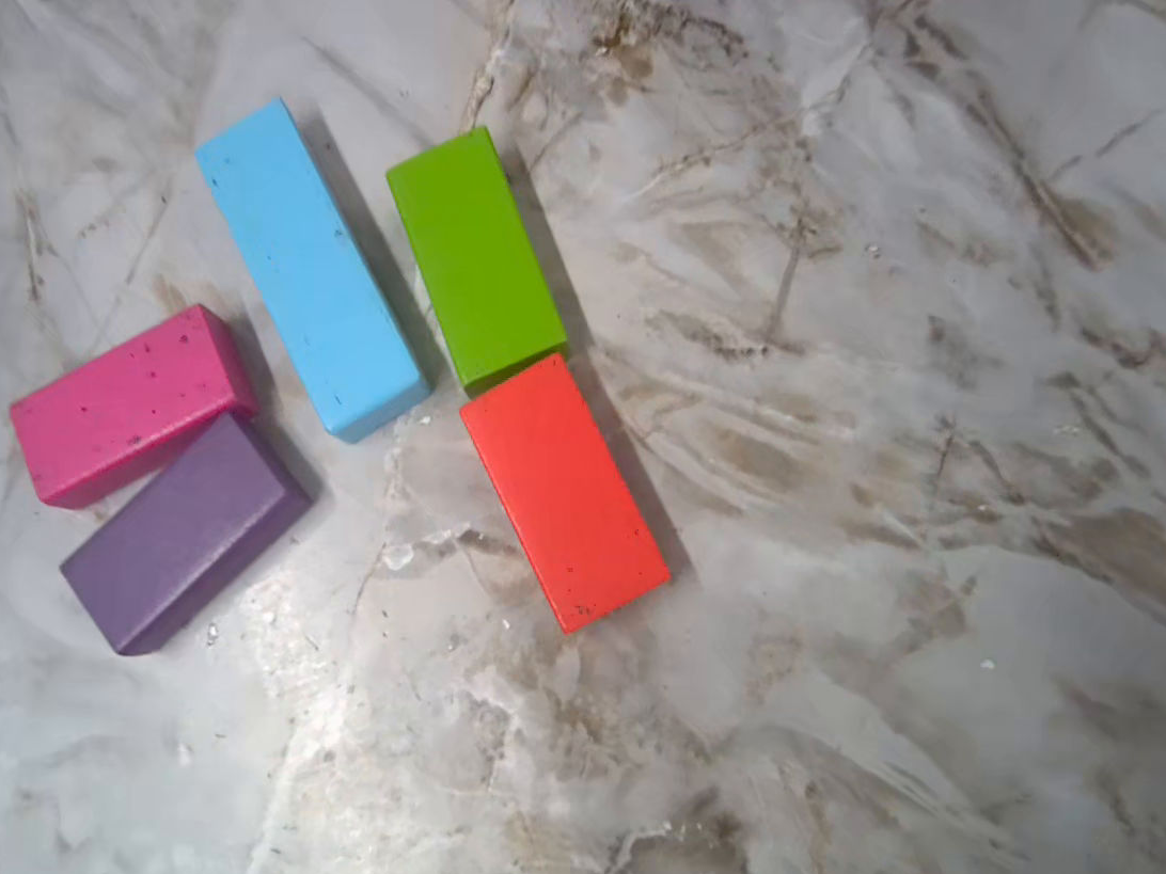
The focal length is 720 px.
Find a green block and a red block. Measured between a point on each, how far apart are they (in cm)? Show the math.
Green block: pixel (489, 295), depth ≈ 18.5 cm
Red block: pixel (561, 487), depth ≈ 17.8 cm
Gap across the image ≈ 5.0 cm
Depth gap = 18.5 - 17.8 = 0.7 cm
Total distance = √(gap across the image² + depth gap²) = √(5.0² + 0.7²) = 5.0 cm
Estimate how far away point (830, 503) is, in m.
0.185
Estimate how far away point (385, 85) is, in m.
0.209
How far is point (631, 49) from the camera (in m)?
0.202
